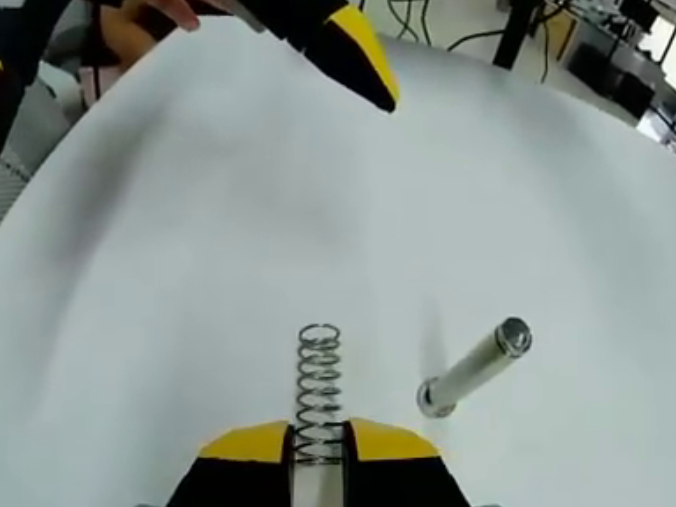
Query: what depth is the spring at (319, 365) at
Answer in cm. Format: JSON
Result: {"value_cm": 13.7}
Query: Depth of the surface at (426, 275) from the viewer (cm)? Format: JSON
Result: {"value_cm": 17.5}
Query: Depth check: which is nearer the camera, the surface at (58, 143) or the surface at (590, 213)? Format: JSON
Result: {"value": "surface at (58, 143)"}
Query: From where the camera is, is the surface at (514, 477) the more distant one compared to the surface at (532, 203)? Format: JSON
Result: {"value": false}
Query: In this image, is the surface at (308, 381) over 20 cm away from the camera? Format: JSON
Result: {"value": false}
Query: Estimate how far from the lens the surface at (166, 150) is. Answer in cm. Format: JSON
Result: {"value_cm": 20.1}
